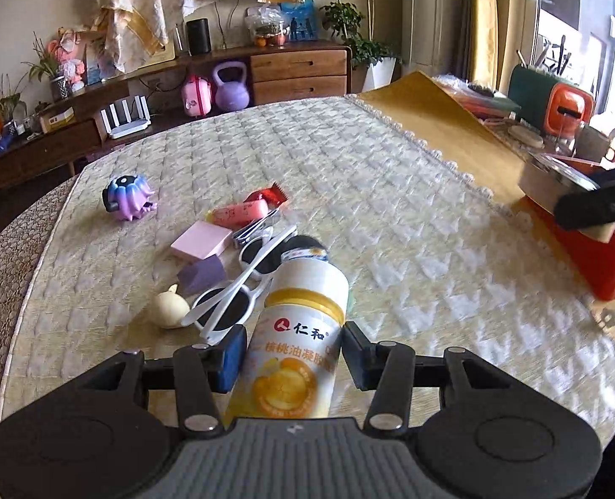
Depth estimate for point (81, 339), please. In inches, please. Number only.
7.9
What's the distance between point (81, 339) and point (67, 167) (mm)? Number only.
1883
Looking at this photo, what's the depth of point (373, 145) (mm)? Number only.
430
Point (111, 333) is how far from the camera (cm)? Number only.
20.9
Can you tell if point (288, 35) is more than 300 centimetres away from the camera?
Nope
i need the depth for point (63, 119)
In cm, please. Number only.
120.5
